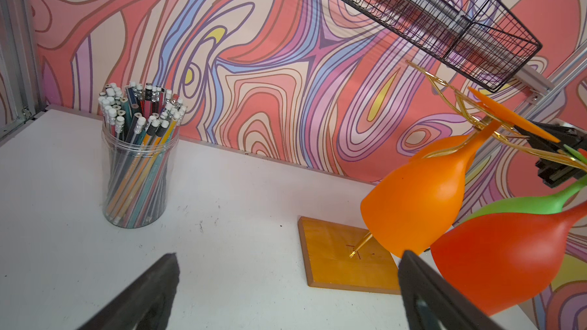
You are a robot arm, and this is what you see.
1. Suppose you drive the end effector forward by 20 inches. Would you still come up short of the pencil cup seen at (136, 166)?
no
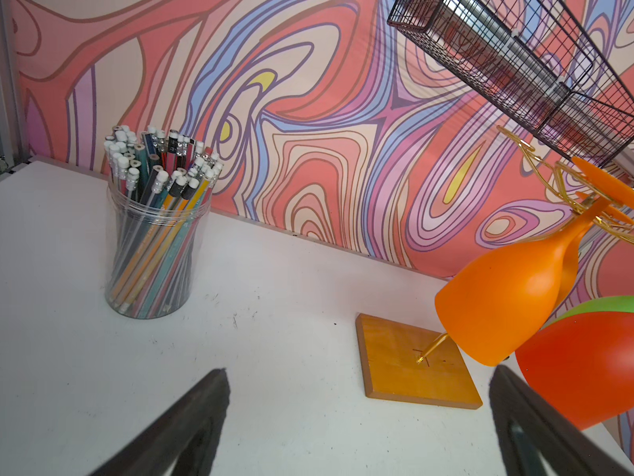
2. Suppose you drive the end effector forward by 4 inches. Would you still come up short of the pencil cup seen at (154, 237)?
yes
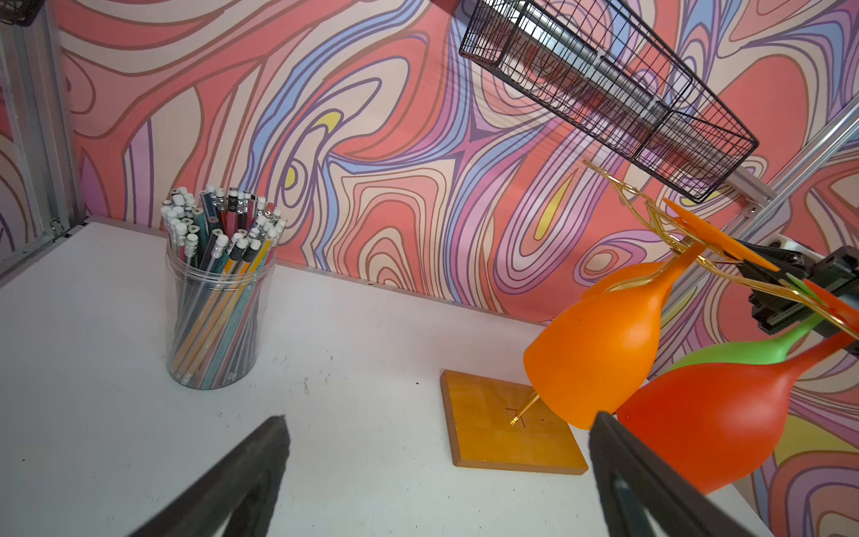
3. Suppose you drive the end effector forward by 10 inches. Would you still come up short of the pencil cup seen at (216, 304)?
no
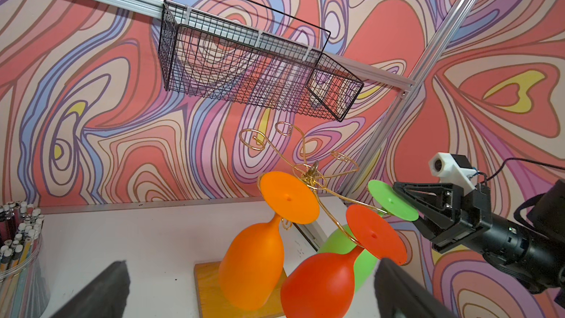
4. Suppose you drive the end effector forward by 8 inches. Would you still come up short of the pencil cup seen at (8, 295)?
no
